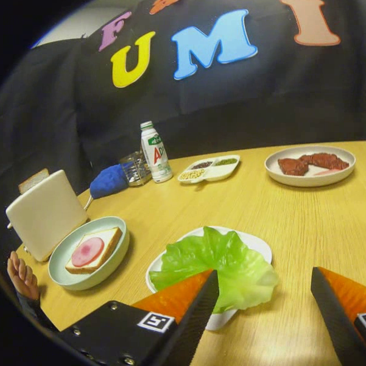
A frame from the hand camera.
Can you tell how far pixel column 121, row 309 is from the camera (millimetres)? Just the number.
80

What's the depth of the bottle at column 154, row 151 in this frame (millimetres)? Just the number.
583

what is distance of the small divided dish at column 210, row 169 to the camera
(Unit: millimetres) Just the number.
534

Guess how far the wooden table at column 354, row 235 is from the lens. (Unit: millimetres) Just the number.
152

